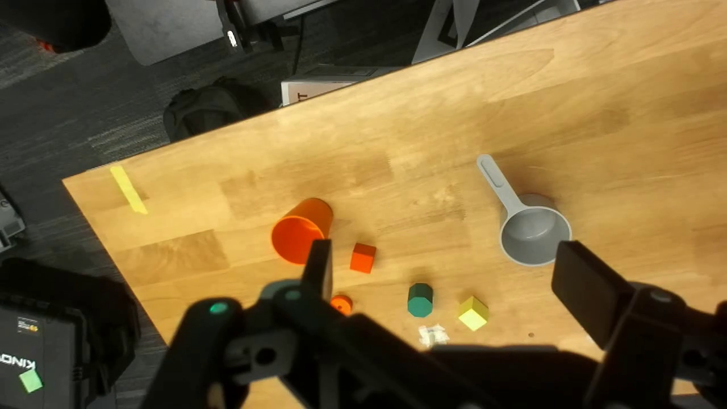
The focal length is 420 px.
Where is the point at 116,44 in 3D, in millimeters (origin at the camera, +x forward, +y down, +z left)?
(1379, -539, 824)

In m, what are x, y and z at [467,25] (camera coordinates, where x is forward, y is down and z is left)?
(1.073, -0.467, -0.263)

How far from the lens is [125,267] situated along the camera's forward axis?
2.501ft

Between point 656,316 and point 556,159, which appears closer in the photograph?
point 656,316

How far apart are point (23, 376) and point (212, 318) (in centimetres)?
214.8

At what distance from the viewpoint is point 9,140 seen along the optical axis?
1624mm

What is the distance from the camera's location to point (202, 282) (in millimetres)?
742

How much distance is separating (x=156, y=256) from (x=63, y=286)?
4.545 ft

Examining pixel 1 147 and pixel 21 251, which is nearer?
pixel 1 147

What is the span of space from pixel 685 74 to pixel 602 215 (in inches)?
7.37

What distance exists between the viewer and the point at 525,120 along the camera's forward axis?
524 mm

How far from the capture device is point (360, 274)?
2.201 ft

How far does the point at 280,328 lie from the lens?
0.111 meters

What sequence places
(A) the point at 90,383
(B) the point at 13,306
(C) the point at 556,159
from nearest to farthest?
(C) the point at 556,159 < (B) the point at 13,306 < (A) the point at 90,383

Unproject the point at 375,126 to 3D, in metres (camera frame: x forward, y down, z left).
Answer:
(0.563, -0.108, -0.014)

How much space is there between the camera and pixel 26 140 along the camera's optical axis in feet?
5.285

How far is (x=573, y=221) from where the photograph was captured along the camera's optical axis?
22.40 inches

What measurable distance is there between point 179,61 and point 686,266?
4.688 feet

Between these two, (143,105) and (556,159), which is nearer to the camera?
(556,159)

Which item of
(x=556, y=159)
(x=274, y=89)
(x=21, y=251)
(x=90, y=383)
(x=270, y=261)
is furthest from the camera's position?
(x=21, y=251)

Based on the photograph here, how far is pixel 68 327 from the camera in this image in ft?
5.011

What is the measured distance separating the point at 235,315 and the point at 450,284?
575 mm
